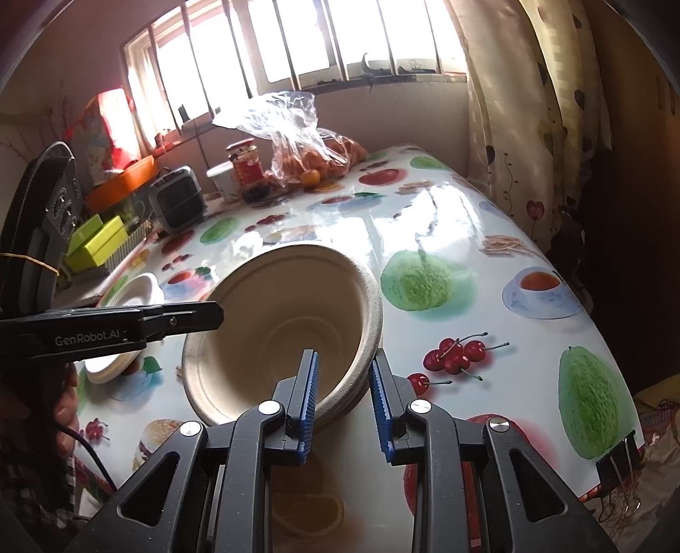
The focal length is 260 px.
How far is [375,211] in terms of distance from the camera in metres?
0.371

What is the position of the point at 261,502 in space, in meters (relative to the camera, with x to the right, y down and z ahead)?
(-0.017, 0.048, 0.042)

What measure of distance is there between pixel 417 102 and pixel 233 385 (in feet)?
2.563

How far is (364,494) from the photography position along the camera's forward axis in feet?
0.394

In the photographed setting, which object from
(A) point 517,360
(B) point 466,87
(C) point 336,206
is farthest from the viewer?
(B) point 466,87

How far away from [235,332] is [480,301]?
0.203m

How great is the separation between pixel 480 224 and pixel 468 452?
292mm

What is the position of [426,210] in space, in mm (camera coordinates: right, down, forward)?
(120, -109, 338)

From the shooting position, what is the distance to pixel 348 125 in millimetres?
630

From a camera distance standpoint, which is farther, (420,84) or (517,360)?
(420,84)

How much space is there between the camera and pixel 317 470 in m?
0.137

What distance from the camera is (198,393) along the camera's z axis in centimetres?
13.0

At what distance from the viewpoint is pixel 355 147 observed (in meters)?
0.544

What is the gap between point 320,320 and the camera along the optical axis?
0.183m

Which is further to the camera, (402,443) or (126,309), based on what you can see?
(126,309)

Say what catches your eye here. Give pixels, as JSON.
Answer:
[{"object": "barred window", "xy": [297, 46]}]

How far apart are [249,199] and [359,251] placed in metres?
0.353

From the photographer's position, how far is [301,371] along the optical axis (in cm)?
10.3
